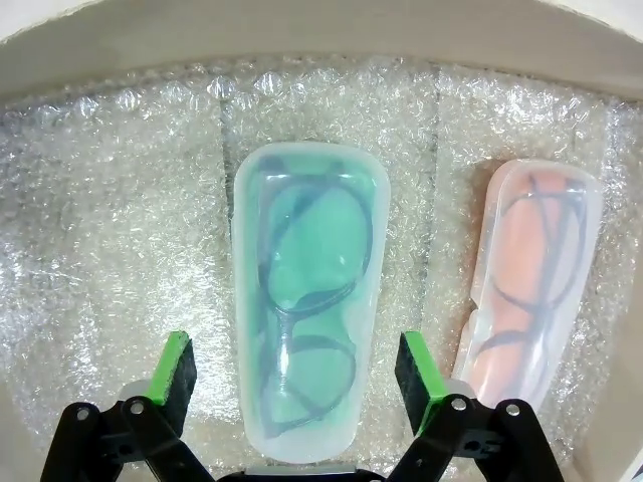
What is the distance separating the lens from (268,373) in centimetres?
16.6

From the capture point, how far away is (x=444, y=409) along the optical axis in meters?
0.091

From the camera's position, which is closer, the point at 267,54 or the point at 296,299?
the point at 267,54

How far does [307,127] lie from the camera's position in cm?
15.0

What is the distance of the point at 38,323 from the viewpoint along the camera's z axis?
0.179 metres

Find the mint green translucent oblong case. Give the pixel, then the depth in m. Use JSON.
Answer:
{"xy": [306, 302], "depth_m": 0.155}

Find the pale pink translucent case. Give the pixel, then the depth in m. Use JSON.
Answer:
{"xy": [532, 272], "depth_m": 0.157}

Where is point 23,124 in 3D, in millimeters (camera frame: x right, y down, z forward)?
(-161, -67, 139)

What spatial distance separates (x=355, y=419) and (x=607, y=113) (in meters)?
0.233

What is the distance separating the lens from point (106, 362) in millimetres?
186

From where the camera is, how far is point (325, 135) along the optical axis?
0.498 feet

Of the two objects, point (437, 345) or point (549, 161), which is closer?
point (549, 161)

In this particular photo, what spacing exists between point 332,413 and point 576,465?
0.618 feet

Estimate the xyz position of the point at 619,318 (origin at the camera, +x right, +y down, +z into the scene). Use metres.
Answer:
(0.180, 0.043, 0.163)

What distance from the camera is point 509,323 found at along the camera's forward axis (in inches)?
6.50

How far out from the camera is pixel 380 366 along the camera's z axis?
19.3cm

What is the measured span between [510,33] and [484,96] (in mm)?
65

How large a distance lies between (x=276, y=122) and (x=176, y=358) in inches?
4.06

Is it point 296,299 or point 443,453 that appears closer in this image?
point 443,453
